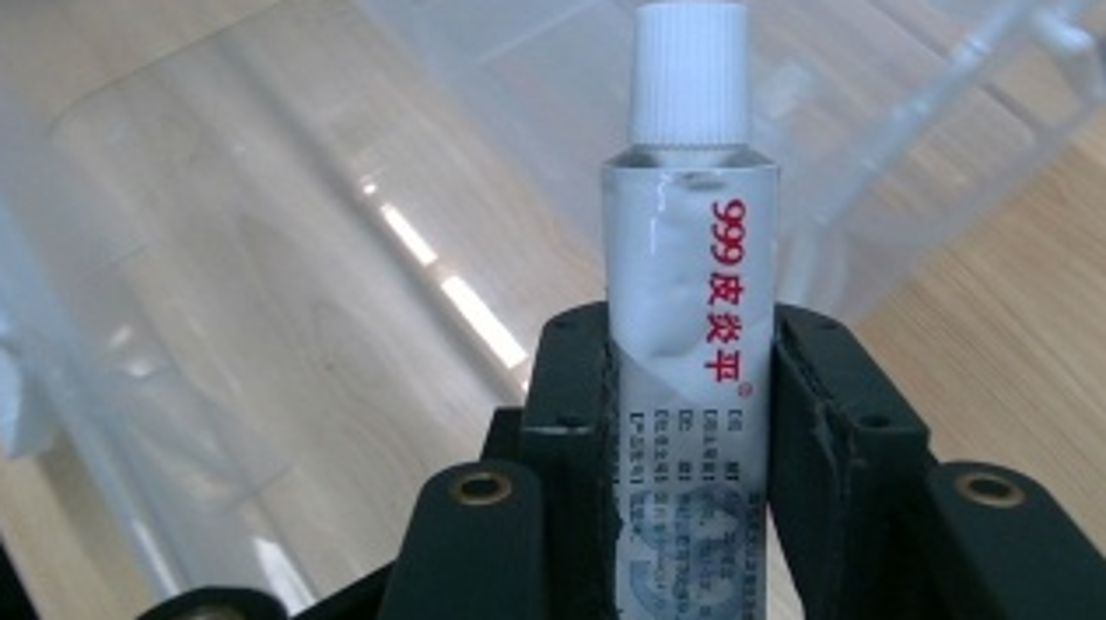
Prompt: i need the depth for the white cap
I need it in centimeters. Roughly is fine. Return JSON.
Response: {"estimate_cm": 9}

